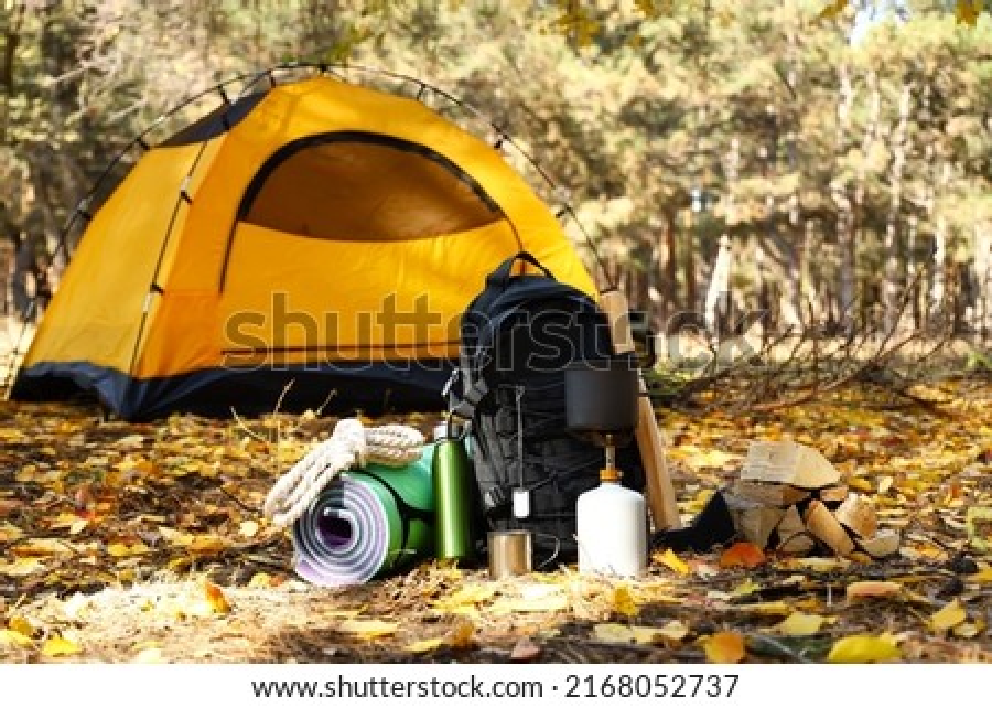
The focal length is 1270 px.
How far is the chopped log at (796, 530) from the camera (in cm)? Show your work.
Edge pixels: (794, 505), (794, 554)
Actual size ≈ 13.1 cm
Apparent size = 554 - 505 = 49 px
Depth = focal length × actual size / apparent size = 1270 × 13.1 / 49 = 339.5 cm
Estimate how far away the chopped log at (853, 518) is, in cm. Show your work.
Edge pixels: (842, 501), (876, 532)
Actual size ≈ 12.1 cm
Apparent size = √((876 - 842)² + (532 - 501)²) = 46 px
Depth = focal length × actual size / apparent size = 1270 × 12.1 / 46 = 334.1 cm
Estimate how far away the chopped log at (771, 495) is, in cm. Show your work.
Edge pixels: (727, 486), (806, 499)
Actual size ≈ 21.6 cm
Apparent size = √((806 - 727)² + (499 - 486)²) = 80 px
Depth = focal length × actual size / apparent size = 1270 × 21.6 / 80 = 342.9 cm
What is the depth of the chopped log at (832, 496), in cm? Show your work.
Edge pixels: (817, 499), (847, 486)
Actual size ≈ 8.9 cm
Apparent size = √((847 - 817)² + (499 - 486)²) = 33 px
Depth = focal length × actual size / apparent size = 1270 × 8.9 / 33 = 342.5 cm
